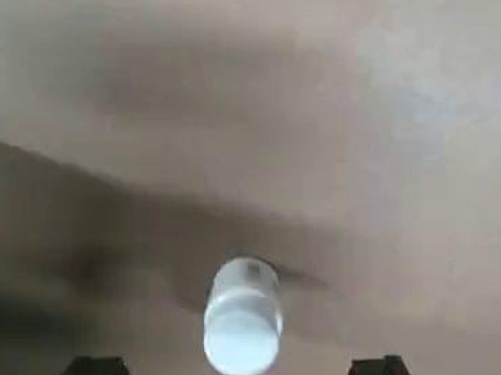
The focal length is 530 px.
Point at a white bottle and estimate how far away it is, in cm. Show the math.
Pixel: (244, 311)
Edges: (204, 318), (282, 318)
Apparent size = 282 - 204 = 78 px
Real size ~ 3.1 cm
Depth = focal length * real size / apparent size = 530 * 3.1 / 78 = 21.1 cm
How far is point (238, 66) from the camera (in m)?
0.235
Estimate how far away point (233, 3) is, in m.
0.229
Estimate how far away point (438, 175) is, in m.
0.244
